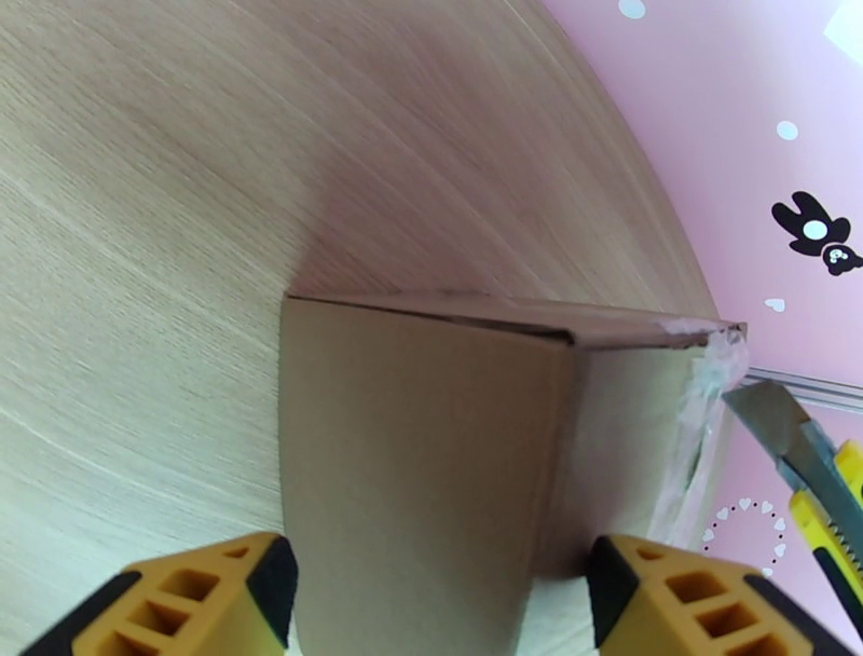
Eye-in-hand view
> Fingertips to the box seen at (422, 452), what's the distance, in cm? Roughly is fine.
around 3 centimetres
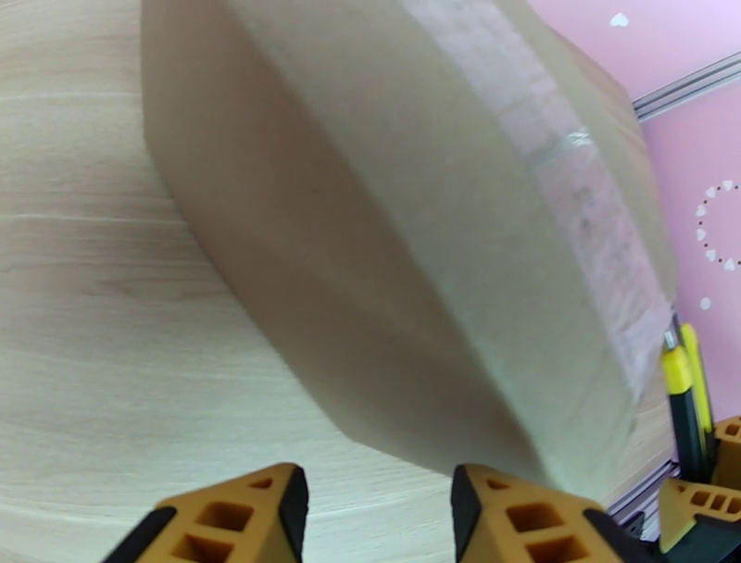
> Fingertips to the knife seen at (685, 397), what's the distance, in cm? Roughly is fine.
around 13 centimetres
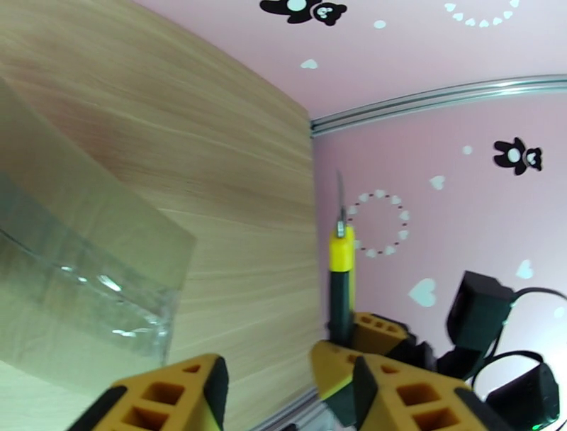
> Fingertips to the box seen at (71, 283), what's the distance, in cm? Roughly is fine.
around 12 centimetres
